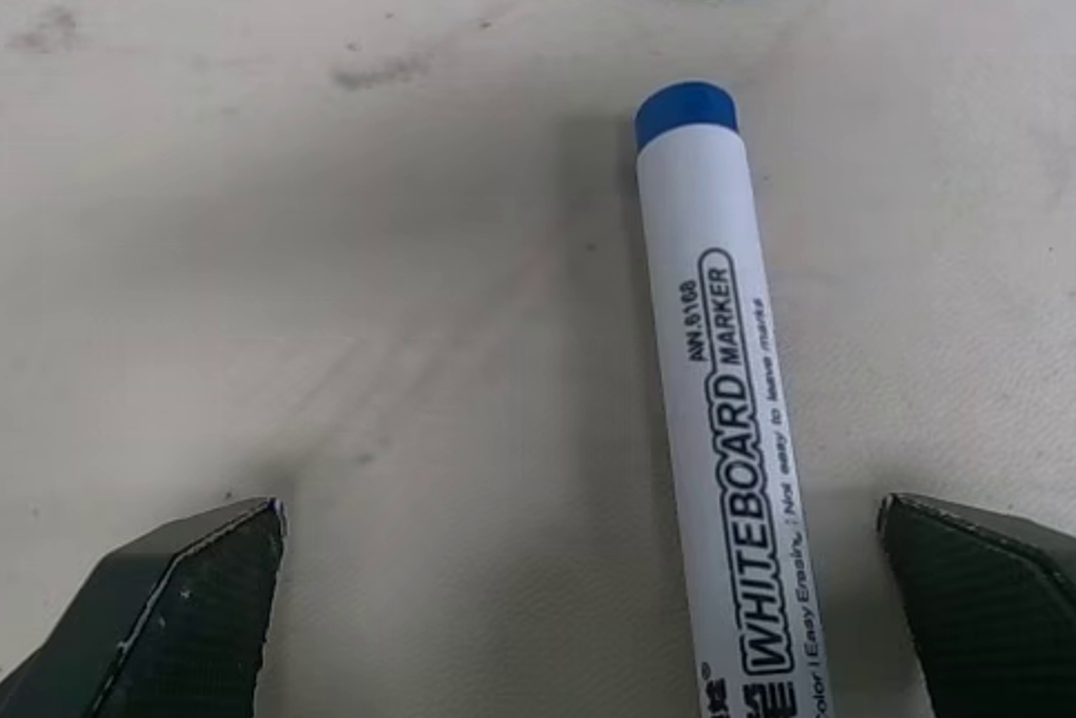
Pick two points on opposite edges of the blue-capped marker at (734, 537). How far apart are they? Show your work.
Real size ~ 1.4 cm
Opposite edges: (682, 546), (805, 527)
Size in pixels = sqrt((805 - 682)**2 + (546 - 527)**2) = 124 px
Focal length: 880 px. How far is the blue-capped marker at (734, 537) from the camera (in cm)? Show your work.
Distance from the camera = focal length * real size / size in pixels = 880 * 1.4 / 124 = 9.9 cm
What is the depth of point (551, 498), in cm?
11.0
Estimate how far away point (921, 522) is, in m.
0.088
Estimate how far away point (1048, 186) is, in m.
0.121
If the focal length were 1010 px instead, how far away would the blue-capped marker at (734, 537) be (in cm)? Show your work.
Distance from the camera = focal length * real size / size in pixels = 1010 * 1.4 / 124 = 11.4 cm
